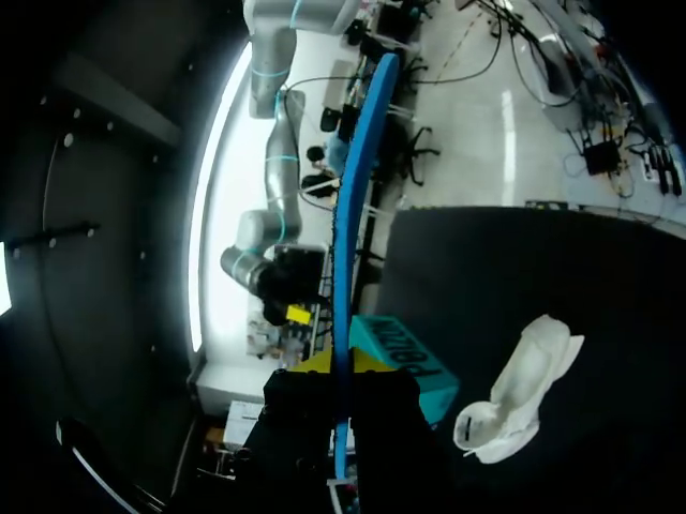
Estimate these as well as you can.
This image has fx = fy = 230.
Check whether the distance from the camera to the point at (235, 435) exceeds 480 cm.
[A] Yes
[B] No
B

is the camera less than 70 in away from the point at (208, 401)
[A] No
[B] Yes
A

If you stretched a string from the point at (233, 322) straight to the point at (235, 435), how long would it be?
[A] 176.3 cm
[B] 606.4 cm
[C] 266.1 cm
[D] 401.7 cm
A

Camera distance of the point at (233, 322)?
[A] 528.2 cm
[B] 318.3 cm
B

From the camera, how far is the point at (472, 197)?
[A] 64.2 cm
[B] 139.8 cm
B

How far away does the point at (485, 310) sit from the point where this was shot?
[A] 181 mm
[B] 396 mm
B

